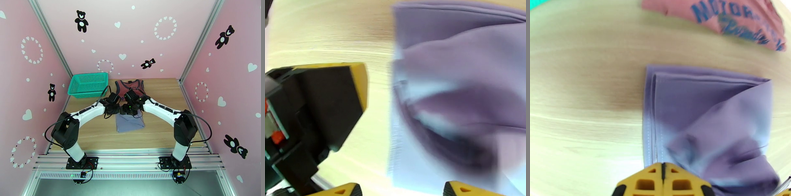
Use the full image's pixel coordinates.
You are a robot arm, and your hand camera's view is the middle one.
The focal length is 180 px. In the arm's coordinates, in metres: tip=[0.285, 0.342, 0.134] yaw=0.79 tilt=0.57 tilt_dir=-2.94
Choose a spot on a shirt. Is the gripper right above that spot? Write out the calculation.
Shirt: at (478, 98)
Where the gripper would land: (448, 133)
Offset right in the image ≈ 0.029 m
Offset up in the image ≈ 0.042 m
Image right, in the arm's axes = (cos(yaw), sin(yaw)) = (cos(0.79), sin(0.79)) = (0.704, 0.710)
Image up, in the arm's axes = (-sin(yaw), cos(yaw)) = (-0.710, 0.704)
Move = offset right * image right + offset up * image up = 0.029 * (0.704, 0.710) + 0.042 * (-0.710, 0.704) = (-0.009, 0.050) m
Target = tip + move = (0.285, 0.342) + (-0.009, 0.050) = (0.276, 0.392) m
Distance to move = sqrt((-0.009)^2 + 0.050^2) = 0.051 m
Lined up (within 0.02 m)? 0.051 >= 0.02, so no
